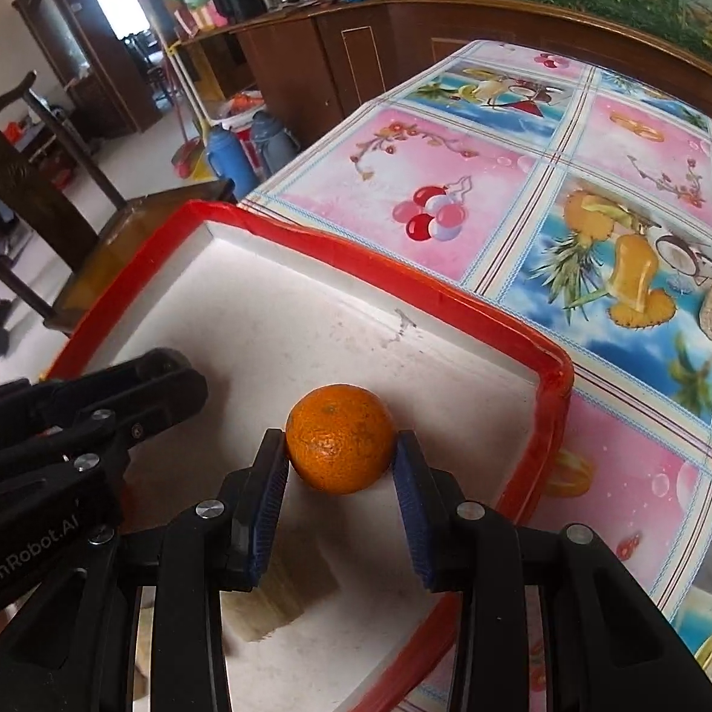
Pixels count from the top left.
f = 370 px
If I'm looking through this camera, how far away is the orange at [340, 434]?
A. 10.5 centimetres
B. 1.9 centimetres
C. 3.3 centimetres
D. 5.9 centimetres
A
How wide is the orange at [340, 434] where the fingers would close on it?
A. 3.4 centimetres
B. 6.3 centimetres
A
